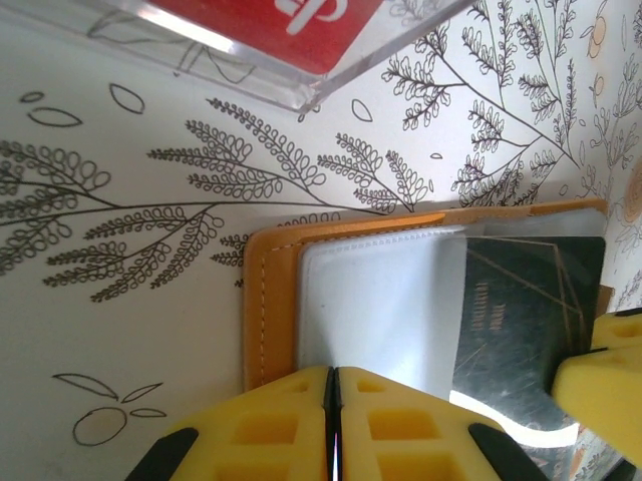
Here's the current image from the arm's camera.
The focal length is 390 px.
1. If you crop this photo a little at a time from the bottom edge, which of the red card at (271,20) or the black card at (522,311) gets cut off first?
The black card
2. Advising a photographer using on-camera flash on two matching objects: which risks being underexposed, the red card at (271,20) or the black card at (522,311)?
The black card
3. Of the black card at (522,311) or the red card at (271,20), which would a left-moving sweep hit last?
The red card
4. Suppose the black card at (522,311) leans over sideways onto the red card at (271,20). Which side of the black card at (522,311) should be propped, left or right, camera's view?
Left
